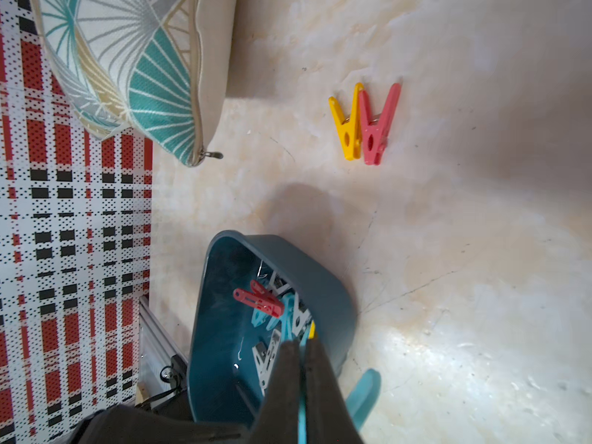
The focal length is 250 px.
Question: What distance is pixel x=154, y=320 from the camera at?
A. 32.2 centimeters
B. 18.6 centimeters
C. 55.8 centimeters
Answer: C

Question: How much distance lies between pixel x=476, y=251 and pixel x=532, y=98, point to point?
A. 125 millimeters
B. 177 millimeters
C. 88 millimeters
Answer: C

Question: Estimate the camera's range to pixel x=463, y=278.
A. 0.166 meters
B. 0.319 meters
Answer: A

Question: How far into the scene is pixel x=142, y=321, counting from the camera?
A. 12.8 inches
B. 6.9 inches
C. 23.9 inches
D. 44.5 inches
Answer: C

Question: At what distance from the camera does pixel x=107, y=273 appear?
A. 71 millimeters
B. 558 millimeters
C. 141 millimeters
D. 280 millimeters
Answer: B

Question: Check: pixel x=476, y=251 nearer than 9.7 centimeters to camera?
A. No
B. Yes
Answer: A

